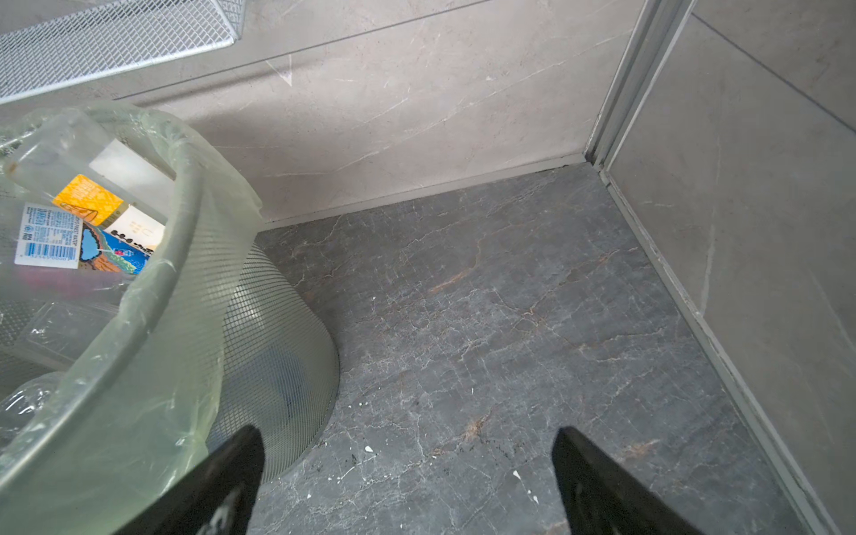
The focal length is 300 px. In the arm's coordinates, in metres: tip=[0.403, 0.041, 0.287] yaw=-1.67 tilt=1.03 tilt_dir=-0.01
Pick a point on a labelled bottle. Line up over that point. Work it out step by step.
Labelled bottle: pixel (69, 232)
Spot straight below the gripper: (443, 458)
Offset right in the picture ≈ -0.268 m
Offset up in the picture ≈ 0.138 m
Picture right, in the arm's axes = (cos(yaw), sin(yaw)) = (cos(-1.67), sin(-1.67)) = (-0.099, -0.995)
Picture up, in the arm's axes = (-sin(yaw), cos(yaw)) = (0.995, -0.099)
Move = offset right × picture right + offset up × picture up = -0.268 × (-0.099, -0.995) + 0.138 × (0.995, -0.099) = (0.164, 0.253) m
Target = tip + move = (0.403, 0.041) + (0.164, 0.253) = (0.567, 0.294) m
Length of the move = √(0.164² + 0.253²) = 0.302 m
Lined up already (within 0.02 m)? 0.302 ≥ 0.02, so no
